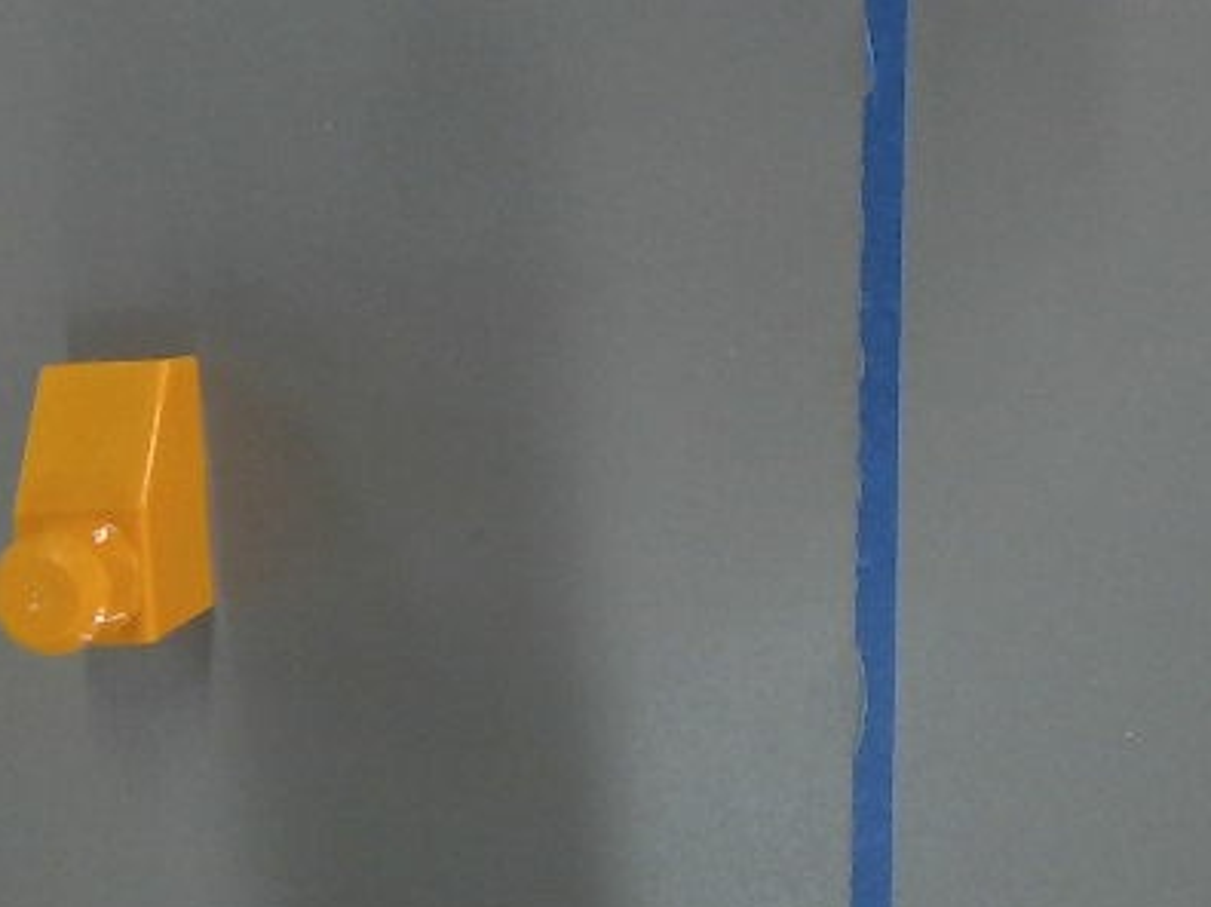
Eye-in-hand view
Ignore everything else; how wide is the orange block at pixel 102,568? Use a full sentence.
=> The physical width of the orange block at pixel 102,568 comes out to 4.4 centimetres.
